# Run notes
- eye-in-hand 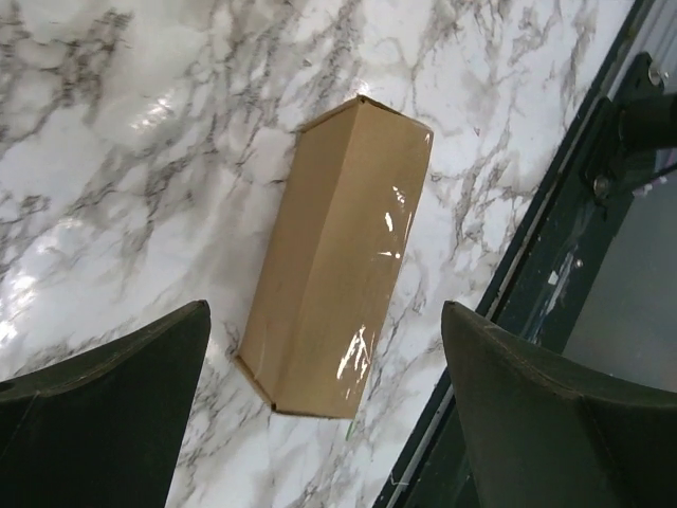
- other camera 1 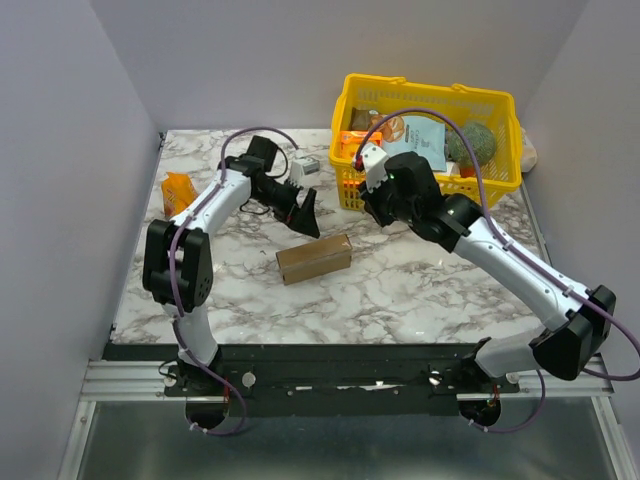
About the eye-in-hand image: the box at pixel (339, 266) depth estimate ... 230 mm.
